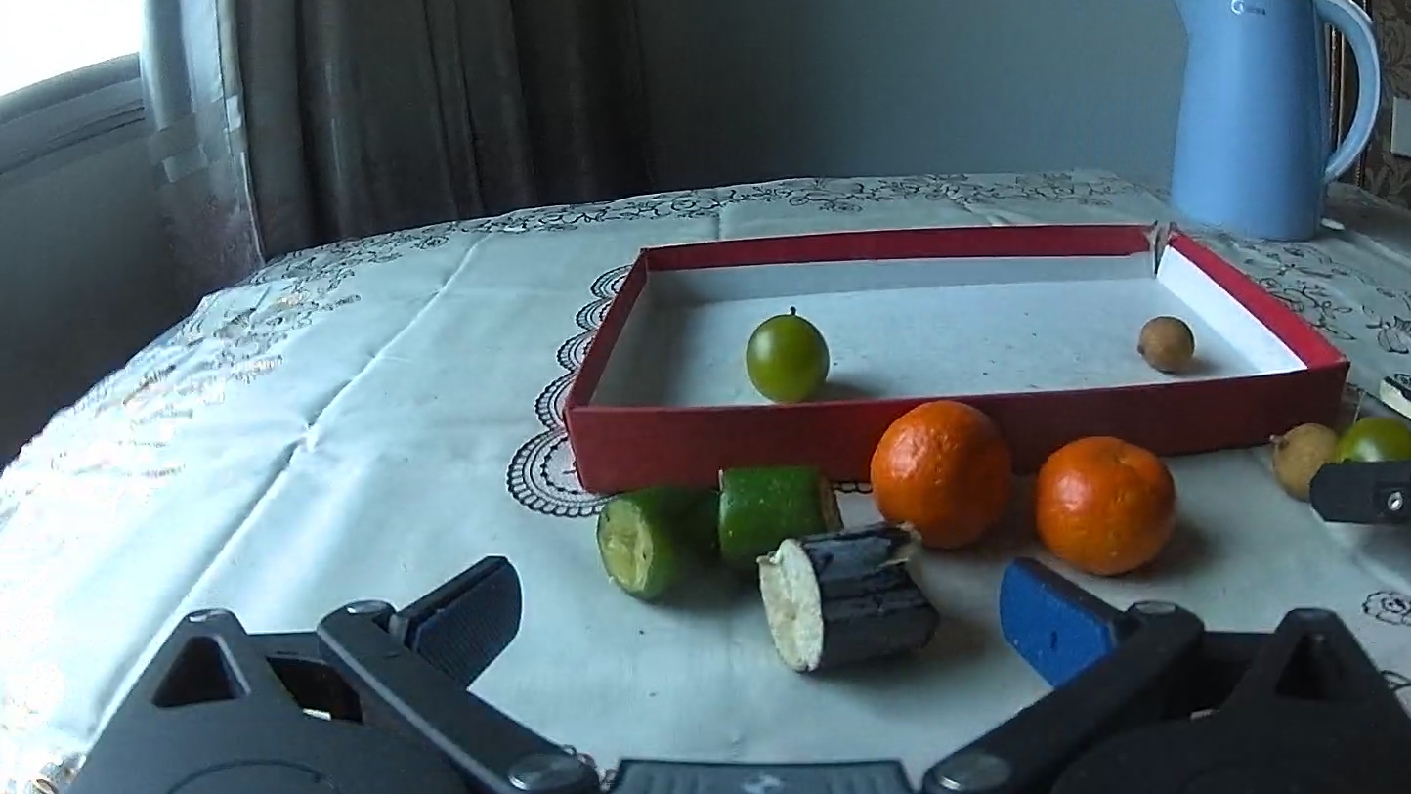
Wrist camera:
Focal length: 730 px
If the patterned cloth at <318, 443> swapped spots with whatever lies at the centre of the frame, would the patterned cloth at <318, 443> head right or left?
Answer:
right
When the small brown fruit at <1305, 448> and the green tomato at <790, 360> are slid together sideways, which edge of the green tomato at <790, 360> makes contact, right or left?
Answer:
right
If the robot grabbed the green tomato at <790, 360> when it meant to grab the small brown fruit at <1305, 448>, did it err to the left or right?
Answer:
left
